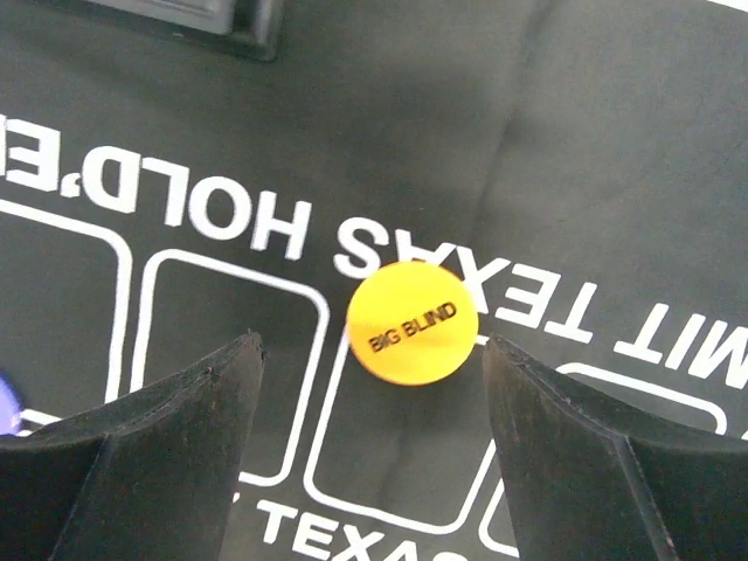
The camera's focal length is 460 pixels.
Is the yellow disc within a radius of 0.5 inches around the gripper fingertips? No
